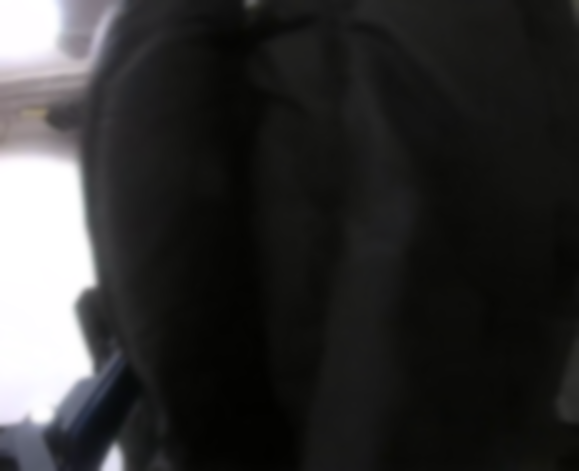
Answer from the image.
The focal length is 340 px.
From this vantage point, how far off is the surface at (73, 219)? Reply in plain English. The surface at (73, 219) is at a depth of 1.51 m.
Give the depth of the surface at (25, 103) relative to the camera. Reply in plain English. Along the camera's viewing axis, the surface at (25, 103) is 1.74 m out.
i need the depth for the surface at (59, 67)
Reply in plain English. The surface at (59, 67) has a depth from the camera of 1.65 m.
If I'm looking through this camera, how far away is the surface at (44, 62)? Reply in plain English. From where the picture was taken, the surface at (44, 62) is about 1.59 m away.
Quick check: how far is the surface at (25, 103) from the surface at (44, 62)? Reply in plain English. The segment joining the surface at (25, 103) and the surface at (44, 62) has a length of 0.37 m.
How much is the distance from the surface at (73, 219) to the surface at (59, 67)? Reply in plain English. The distance of the surface at (73, 219) from the surface at (59, 67) is about 1.10 m.
